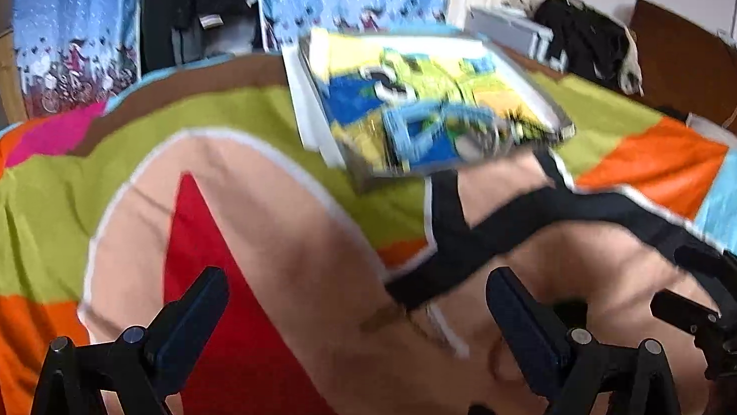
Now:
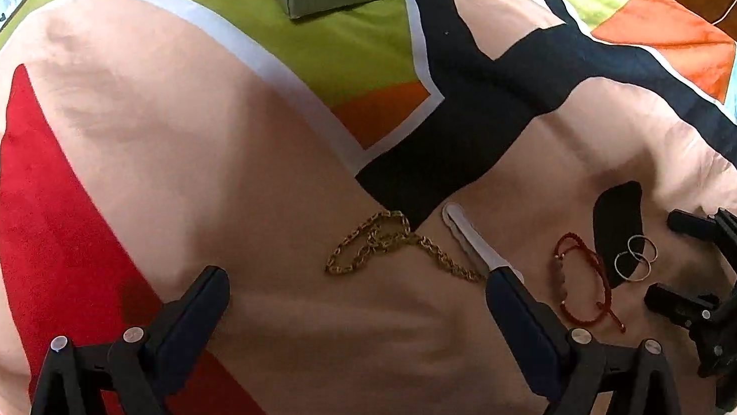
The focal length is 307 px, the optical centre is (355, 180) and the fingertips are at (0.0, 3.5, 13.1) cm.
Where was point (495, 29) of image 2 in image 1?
[482, 204]
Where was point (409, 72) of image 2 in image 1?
[420, 232]
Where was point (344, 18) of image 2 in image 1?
[388, 196]
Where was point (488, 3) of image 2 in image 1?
[484, 179]
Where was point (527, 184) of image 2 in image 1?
[484, 295]
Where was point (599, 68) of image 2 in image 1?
[568, 216]
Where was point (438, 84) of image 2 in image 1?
[436, 239]
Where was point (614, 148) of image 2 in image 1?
[564, 274]
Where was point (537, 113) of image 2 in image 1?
[498, 253]
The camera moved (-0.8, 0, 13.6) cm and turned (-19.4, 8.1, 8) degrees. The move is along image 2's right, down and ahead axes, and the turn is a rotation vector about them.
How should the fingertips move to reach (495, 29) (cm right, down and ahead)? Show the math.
Match in image 1: (482, 204)
Lens distortion: too large to triangulate
Depth ≈ 16.7 cm
Right of the camera ≈ 9.1 cm
Down from the camera ≈ -9.8 cm
Offset = (right, down, depth) - fingertips = (9.1, -9.8, 16.7) - (0.0, 3.5, 13.1) = (9.1, -13.3, 3.6) cm
Would closing now pinch that exact spot? no
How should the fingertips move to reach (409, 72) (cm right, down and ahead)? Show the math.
Match in image 1: (420, 232)
Lens distortion: too large to triangulate
Depth ≈ 14.5 cm
Right of the camera ≈ 2.7 cm
Down from the camera ≈ -5.4 cm
Offset = (right, down, depth) - fingertips = (2.7, -5.4, 14.5) - (0.0, 3.5, 13.1) = (2.7, -8.9, 1.4) cm
Would closing now pinch that exact spot? no
